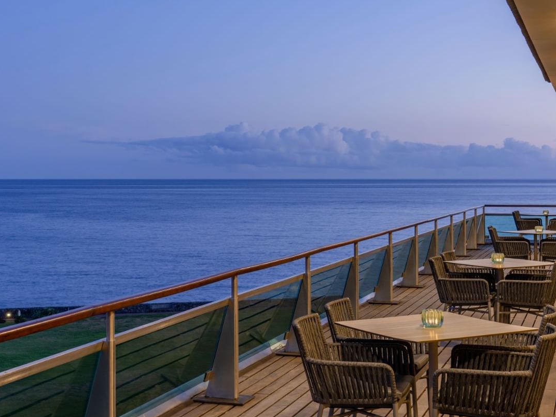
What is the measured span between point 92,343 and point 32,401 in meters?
0.46

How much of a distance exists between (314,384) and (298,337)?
0.82ft

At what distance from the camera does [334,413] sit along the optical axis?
16.8ft

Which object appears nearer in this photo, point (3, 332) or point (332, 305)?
point (3, 332)

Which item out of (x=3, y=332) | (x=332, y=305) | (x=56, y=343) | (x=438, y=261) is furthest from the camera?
(x=56, y=343)

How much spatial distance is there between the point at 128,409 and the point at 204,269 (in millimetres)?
38391

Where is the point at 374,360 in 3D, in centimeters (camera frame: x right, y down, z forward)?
(54, 86, 464)

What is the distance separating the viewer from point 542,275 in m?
8.02

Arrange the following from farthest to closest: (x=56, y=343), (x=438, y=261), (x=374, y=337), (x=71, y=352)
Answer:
(x=56, y=343)
(x=438, y=261)
(x=374, y=337)
(x=71, y=352)

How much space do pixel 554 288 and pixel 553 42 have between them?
13.7 feet

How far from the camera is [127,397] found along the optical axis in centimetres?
458

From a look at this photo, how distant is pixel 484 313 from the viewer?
32.0 feet

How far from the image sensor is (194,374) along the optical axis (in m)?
5.54

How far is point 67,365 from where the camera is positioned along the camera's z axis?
384cm

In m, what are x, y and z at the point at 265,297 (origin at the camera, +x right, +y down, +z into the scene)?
(-0.10, 0.71, 6.54)

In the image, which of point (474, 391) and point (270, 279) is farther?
point (270, 279)

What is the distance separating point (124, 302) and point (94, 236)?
59.0m

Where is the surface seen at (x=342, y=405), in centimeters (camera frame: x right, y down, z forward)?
(32, 98, 411)

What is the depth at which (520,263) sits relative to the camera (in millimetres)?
8435

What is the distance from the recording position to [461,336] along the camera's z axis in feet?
13.9

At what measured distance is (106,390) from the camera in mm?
4091

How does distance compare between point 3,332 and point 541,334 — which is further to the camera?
point 541,334

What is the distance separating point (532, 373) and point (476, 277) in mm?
4475
